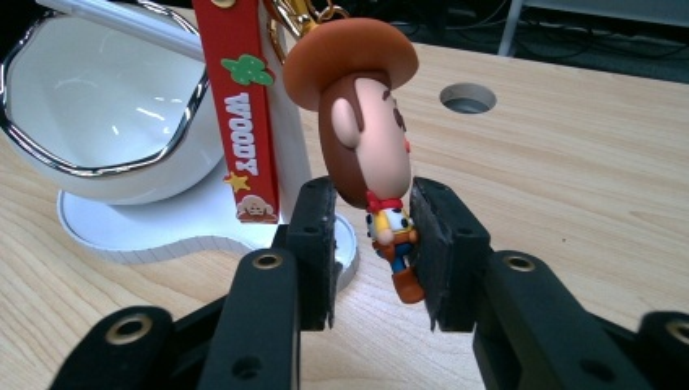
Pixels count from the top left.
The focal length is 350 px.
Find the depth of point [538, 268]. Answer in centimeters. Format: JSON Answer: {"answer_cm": 6.7}
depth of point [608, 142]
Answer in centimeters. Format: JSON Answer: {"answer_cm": 27.0}
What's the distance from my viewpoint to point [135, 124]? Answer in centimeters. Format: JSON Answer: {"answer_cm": 26.8}
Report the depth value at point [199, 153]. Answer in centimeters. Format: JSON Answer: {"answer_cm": 21.9}
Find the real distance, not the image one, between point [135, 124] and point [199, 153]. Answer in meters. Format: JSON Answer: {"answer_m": 0.089}
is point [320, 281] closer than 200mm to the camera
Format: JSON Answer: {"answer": true}
